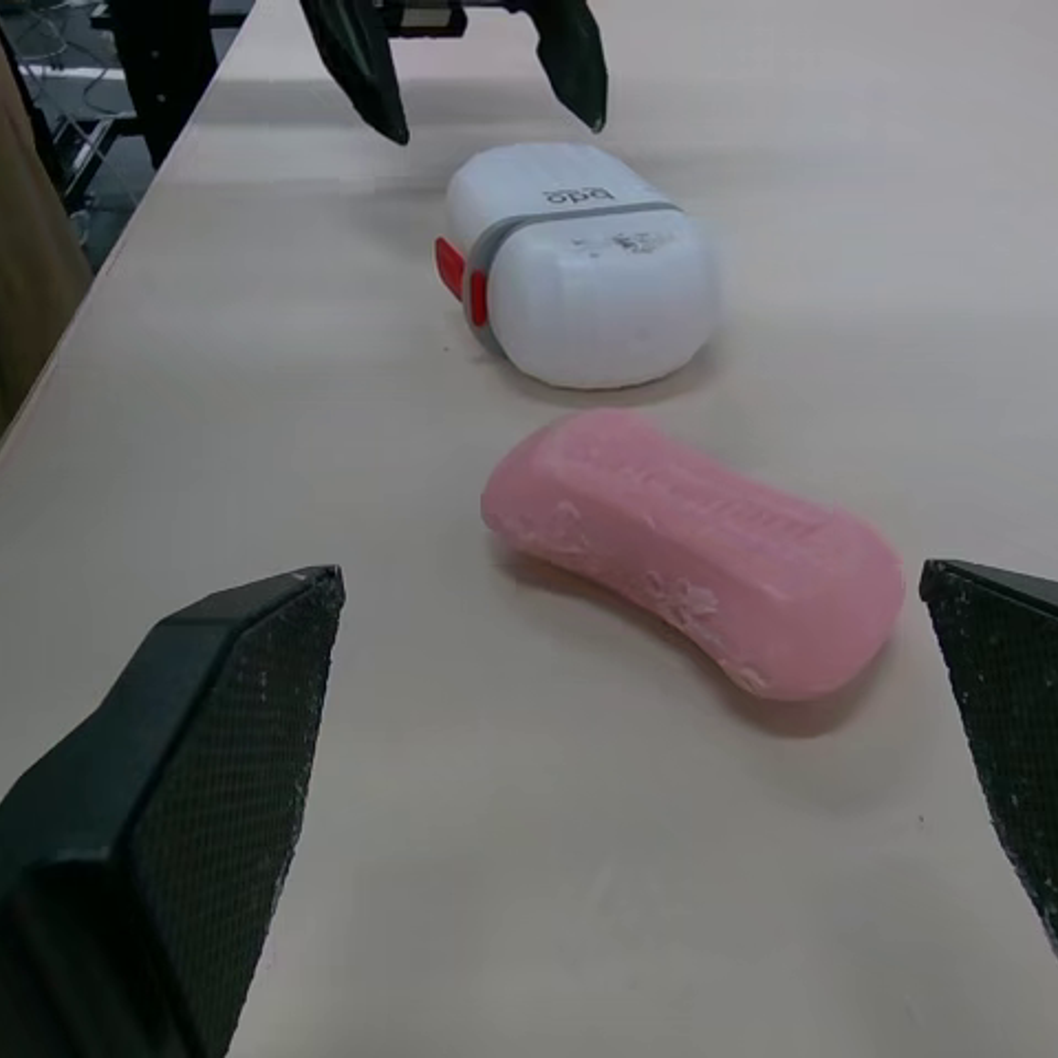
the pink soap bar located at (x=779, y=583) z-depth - 16 cm.
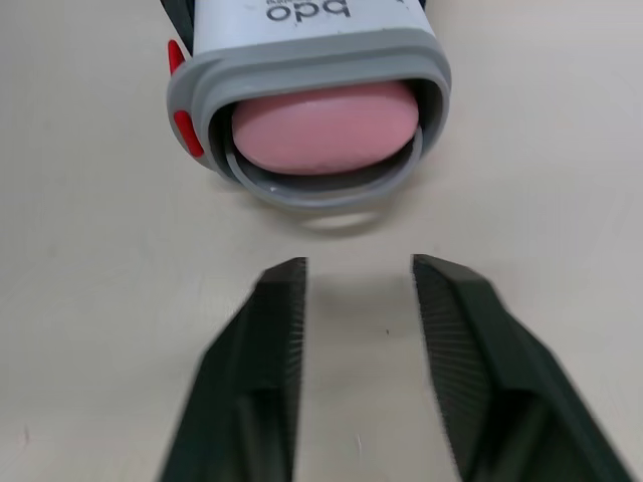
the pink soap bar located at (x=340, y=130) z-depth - 9 cm.
